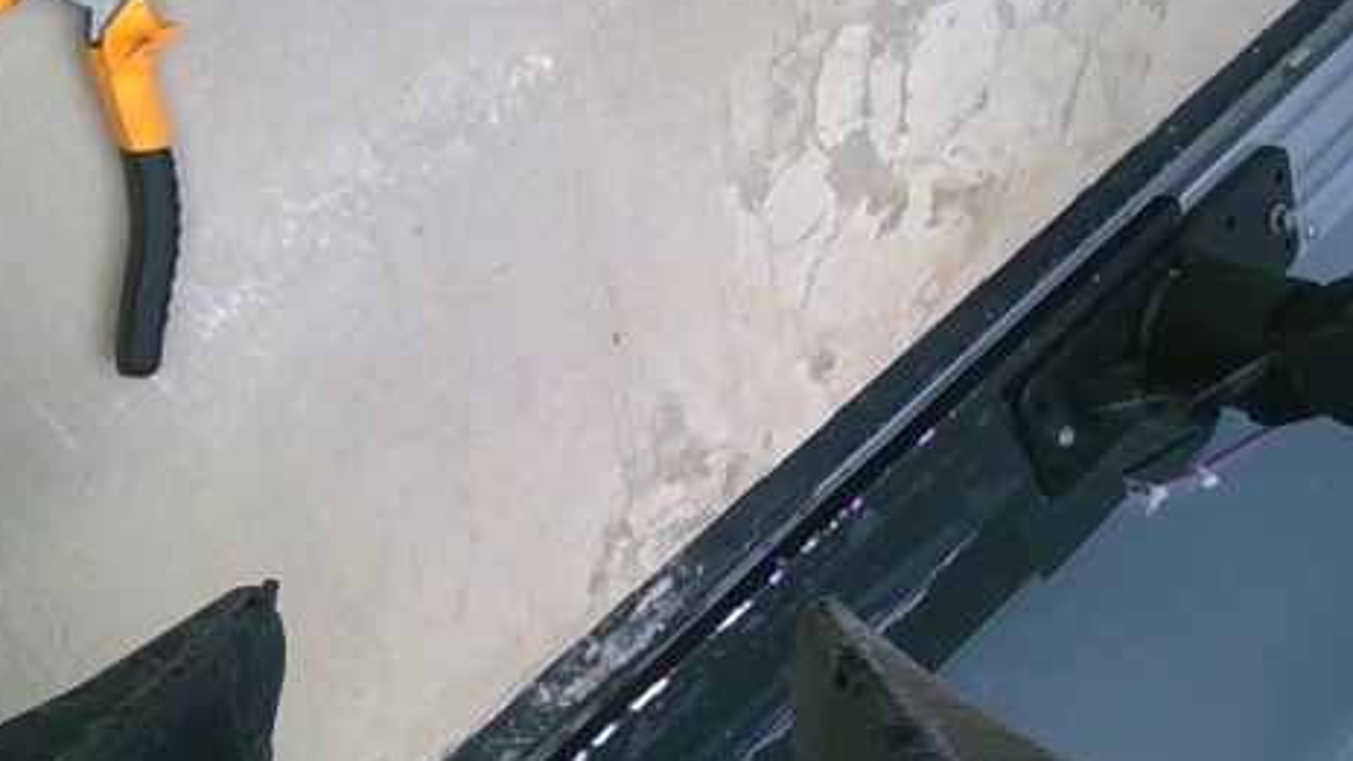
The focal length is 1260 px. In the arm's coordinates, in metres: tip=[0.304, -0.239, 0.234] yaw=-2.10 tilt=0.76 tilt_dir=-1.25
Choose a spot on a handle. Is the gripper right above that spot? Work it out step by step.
Handle: at (153, 258)
Spot straight below the gripper: (121, 299)
Gap right in the image ≈ 0.008 m
Gap up in the image ≈ 0.010 m
Image right, in the arm's axes = (cos(yaw), sin(yaw)) = (cos(-2.10), sin(-2.10)) = (-0.505, -0.863)
Image up, in the arm's axes = (-sin(yaw), cos(yaw)) = (0.863, -0.505)
Move = gap right * image right + gap up * image up = 0.008 * (-0.505, -0.863) + 0.010 * (0.863, -0.505) = (0.005, -0.012) m
Target = tip + move = (0.304, -0.239) + (0.005, -0.012) = (0.309, -0.251) m
Length of the move = sqrt(0.005^2 + (-0.012)^2) = 0.013 m
Lined up (within 0.02 m)? 0.013 < 0.02, so yes
